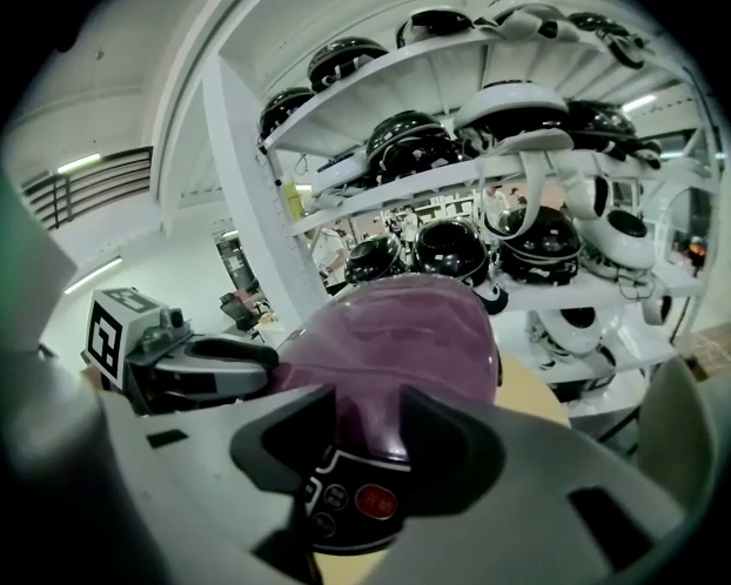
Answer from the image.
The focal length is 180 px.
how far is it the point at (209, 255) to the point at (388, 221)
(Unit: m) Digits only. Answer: 3.99
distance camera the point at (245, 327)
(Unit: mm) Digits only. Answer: 2999
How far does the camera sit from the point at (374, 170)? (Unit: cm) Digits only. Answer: 60
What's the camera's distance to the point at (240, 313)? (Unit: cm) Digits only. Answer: 294
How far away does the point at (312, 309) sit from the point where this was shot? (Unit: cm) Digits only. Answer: 91
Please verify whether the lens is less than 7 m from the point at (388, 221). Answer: yep
